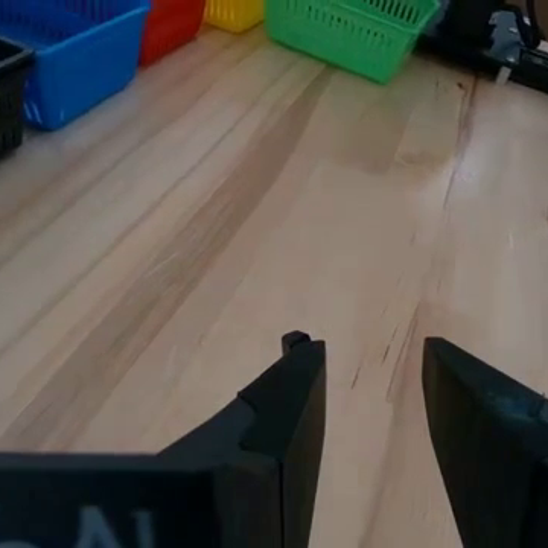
### In the wrist-mounted camera's frame, is an up or a down shift needed to point at the green basket @ 358,32?
1: down 2: up
2

### Say whether the red basket @ 172,25 is less than 600 millimeters from the pincer tips.
1: No 2: Yes
2

### How far forward, along the gripper's axis, is the green basket @ 358,32 from the tips of the jaws?
1: 413 millimeters 2: 288 millimeters 3: 201 millimeters
1

